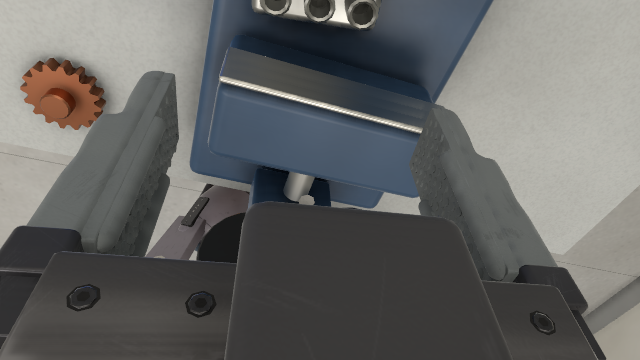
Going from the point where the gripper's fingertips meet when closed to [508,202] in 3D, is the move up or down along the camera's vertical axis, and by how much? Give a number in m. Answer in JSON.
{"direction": "down", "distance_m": 0.028}

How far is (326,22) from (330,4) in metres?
0.024

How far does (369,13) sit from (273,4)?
0.164ft

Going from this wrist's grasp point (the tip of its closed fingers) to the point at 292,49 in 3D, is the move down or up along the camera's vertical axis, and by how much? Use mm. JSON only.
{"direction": "up", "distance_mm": 57}

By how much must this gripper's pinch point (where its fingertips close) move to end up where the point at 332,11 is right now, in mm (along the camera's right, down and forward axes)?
(12, -62, 49)

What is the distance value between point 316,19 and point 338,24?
0.024 meters

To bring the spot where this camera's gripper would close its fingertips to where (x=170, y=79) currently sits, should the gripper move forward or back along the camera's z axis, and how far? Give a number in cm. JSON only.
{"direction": "back", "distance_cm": 2.0}

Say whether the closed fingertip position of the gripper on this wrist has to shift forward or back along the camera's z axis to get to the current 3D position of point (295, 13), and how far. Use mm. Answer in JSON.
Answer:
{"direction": "forward", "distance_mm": 66}

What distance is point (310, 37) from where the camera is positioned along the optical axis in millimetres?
252

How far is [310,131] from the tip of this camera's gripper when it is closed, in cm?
5.7

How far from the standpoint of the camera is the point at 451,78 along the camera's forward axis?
33.0 centimetres

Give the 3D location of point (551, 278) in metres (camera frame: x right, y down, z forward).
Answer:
(0.054, 0.023, 0.096)

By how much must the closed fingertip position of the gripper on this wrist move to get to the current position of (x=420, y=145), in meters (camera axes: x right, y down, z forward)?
(0.045, 0.008, 0.004)

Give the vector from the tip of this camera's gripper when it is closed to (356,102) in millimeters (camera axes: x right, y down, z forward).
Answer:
(25, -19, 58)

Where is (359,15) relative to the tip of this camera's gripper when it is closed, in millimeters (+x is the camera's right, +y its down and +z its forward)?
(27, -67, 65)

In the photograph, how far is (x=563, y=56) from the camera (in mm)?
321

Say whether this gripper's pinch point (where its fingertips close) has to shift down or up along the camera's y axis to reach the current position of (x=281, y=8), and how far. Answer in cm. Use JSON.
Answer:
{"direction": "up", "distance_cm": 6.4}

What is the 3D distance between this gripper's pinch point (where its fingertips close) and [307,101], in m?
0.048

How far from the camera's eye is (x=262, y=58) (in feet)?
0.715

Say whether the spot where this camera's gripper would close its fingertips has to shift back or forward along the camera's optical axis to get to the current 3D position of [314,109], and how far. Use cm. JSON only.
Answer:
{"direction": "forward", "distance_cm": 5.0}
